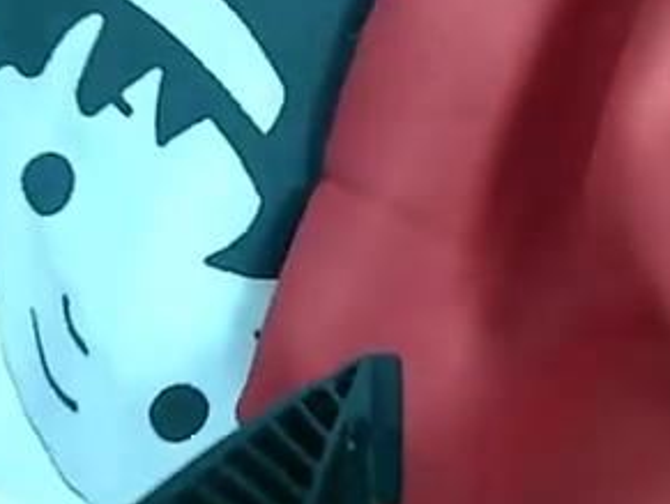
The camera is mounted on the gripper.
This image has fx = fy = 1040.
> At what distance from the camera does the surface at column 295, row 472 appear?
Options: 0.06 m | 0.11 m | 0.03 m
0.11 m
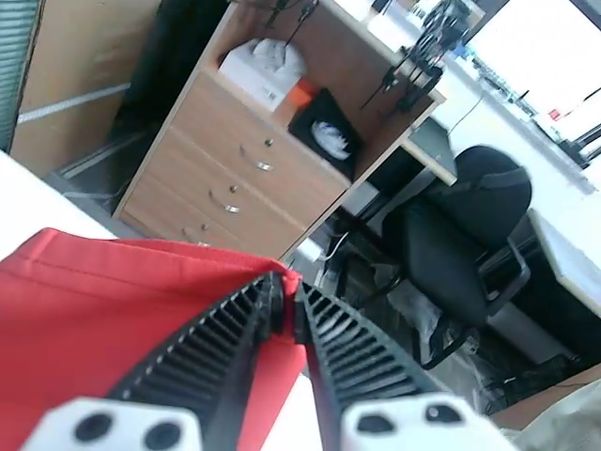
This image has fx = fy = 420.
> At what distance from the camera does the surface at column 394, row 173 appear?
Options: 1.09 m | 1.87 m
1.87 m
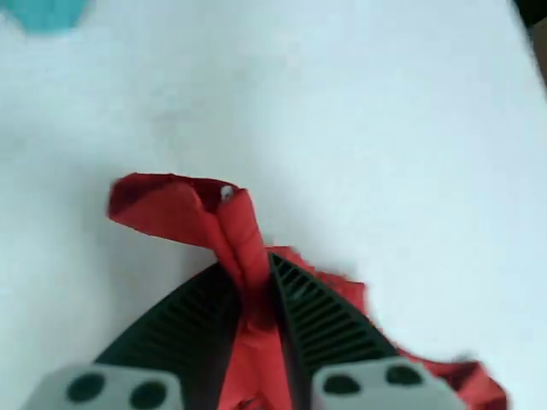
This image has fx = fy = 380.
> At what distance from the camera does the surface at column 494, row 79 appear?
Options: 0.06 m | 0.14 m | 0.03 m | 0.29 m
0.29 m
